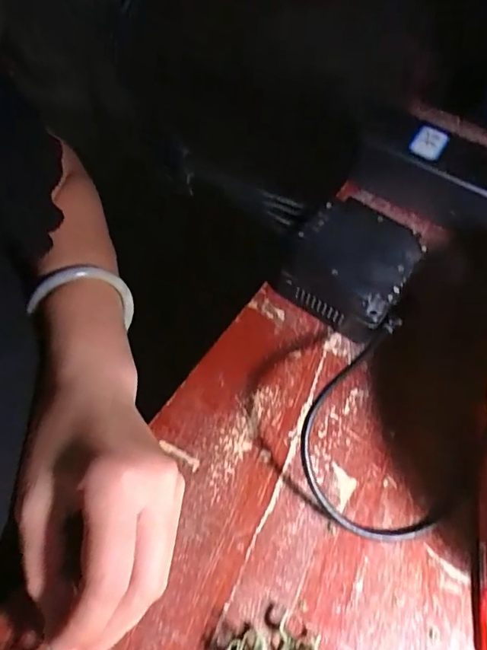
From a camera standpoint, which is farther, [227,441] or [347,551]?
[227,441]

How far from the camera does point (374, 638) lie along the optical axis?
0.822 ft

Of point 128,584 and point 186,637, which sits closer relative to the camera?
point 128,584

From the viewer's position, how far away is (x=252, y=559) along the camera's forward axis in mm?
267

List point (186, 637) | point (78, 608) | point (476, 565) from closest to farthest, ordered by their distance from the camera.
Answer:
point (78, 608)
point (186, 637)
point (476, 565)

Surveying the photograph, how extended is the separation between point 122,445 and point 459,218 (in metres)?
0.32

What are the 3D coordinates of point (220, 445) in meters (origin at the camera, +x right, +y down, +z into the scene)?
(-0.014, 0.074, 0.299)

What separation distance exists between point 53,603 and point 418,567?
18.9 cm

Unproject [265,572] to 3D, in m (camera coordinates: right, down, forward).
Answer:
(0.012, 0.134, 0.263)

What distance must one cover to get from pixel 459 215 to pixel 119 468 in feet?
1.07

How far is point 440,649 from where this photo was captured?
25.0 cm

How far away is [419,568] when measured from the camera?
26.8cm

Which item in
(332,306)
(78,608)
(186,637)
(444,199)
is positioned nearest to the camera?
(78,608)

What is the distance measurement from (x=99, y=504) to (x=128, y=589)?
0.04m

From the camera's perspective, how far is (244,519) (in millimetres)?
277

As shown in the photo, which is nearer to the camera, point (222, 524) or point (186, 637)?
point (186, 637)

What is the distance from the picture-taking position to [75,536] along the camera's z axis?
23.3cm

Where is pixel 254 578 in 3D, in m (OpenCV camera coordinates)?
(0.006, 0.135, 0.259)

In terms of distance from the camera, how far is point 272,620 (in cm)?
25.1

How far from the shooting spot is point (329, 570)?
265 millimetres

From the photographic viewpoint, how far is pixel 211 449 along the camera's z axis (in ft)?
0.97

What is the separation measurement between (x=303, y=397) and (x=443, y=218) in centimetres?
20.4

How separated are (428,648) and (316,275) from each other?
21.9 cm
